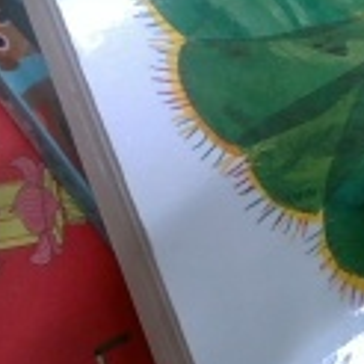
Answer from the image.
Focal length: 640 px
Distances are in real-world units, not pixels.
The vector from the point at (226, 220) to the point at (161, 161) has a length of 0.012 m.
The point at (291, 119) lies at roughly 0.092 m from the camera.
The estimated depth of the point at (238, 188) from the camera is 0.087 m.
